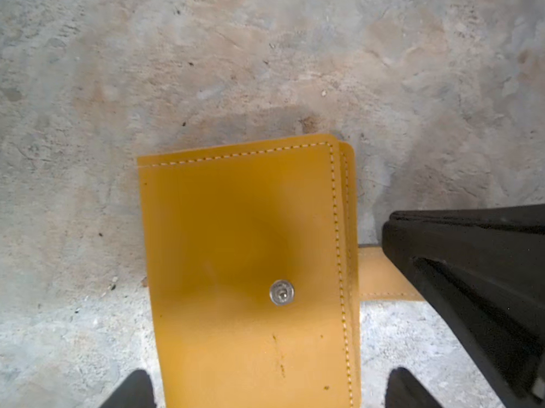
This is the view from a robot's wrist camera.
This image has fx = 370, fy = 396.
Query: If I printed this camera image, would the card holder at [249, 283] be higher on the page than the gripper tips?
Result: Yes.
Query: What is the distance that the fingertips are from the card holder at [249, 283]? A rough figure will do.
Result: Roughly 4 centimeters.
